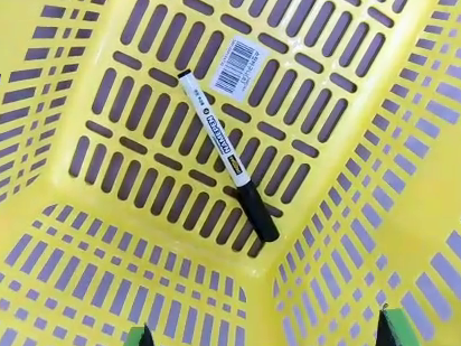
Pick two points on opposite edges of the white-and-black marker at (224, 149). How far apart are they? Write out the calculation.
Real size ≈ 13.6 cm
Endpoints: (184, 72), (272, 241)
Size in the image = √((272 − 184)² + (241 − 72)²) = 191 px
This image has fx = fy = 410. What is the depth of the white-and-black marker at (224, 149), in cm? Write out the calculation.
Depth = focal length × real size ÷ size in the image = 410 × 13.6 ÷ 191 = 29.2 cm
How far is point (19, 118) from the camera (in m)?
0.202
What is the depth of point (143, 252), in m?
0.284
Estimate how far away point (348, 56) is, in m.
0.258
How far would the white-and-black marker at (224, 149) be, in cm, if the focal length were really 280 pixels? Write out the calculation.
Depth = focal length × real size ÷ size in the image = 280 × 13.6 ÷ 191 = 19.9 cm
